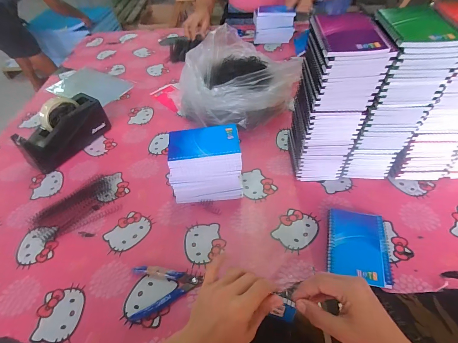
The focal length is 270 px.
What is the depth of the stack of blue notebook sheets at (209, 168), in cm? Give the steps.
Edge pixels: (205, 127), (205, 201)
Physical span ≈ 14.7 cm
Apparent span = 201 − 127 = 74 px
Distance from the camera = focal length × physical span / apparent span = 270 × 14.7 / 74 = 53.6 cm
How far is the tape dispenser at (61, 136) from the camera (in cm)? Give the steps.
Edge pixels: (23, 156), (98, 101)
Physical span ≈ 22.4 cm
Apparent span = √((98 − 23)² + (156 − 101)²) = 93 px
Distance from the camera = focal length × physical span / apparent span = 270 × 22.4 / 93 = 65.0 cm
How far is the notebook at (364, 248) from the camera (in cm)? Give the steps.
Edge pixels: (371, 214), (371, 286)
Physical span ≈ 12.3 cm
Apparent span = 286 − 214 = 72 px
Distance from the camera = focal length × physical span / apparent span = 270 × 12.3 / 72 = 46.1 cm
